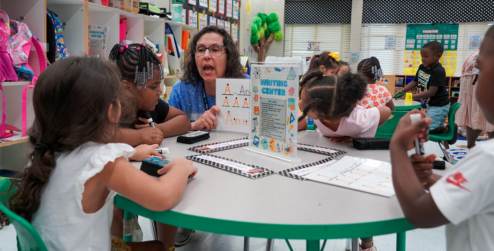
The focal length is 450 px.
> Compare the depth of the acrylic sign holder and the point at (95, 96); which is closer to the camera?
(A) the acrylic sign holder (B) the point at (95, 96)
(B)
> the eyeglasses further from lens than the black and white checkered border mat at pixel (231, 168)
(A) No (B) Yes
(B)
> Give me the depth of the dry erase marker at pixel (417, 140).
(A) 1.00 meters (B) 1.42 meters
(A)
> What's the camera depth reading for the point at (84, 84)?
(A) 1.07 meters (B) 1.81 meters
(A)
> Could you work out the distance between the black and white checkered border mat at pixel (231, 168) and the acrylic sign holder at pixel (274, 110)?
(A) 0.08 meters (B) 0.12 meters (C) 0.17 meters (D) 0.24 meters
(D)
